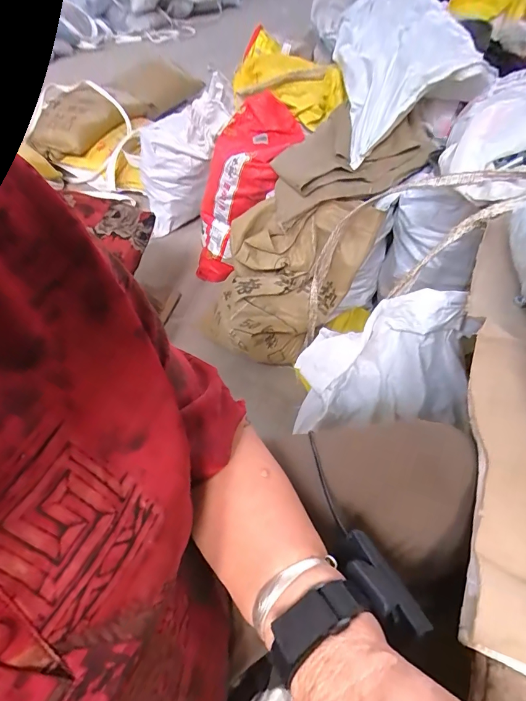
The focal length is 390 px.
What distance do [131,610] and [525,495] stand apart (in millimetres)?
291

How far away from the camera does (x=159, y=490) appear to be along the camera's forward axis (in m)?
0.21

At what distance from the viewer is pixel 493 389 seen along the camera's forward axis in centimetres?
36.9

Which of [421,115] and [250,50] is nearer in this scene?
[421,115]

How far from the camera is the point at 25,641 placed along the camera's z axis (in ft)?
0.53

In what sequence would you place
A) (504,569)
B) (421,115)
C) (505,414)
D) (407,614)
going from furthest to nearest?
(421,115) > (505,414) > (504,569) > (407,614)

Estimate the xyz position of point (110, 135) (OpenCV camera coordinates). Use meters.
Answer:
(-0.689, -0.970, 1.740)

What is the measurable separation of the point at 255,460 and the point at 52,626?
6.69 inches

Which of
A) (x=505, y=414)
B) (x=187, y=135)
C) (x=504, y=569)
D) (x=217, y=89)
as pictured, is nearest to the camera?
(x=504, y=569)

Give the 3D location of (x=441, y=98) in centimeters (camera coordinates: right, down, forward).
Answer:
(43.3, -61.3, 93.8)

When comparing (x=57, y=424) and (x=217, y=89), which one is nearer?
(x=57, y=424)

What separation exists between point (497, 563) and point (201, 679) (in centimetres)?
21.8

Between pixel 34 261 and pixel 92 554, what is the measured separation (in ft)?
0.47

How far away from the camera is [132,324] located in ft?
0.72

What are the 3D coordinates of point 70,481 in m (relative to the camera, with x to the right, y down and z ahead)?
(-0.092, 0.063, 0.185)

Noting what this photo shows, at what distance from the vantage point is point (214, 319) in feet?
3.38

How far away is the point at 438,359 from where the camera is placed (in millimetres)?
625

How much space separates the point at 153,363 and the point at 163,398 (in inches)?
0.84

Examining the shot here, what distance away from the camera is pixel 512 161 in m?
0.66

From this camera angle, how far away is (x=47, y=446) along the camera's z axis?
17.9 centimetres

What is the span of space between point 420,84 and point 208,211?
0.59 meters

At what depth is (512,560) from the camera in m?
0.27

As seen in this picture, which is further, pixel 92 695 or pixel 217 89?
pixel 217 89
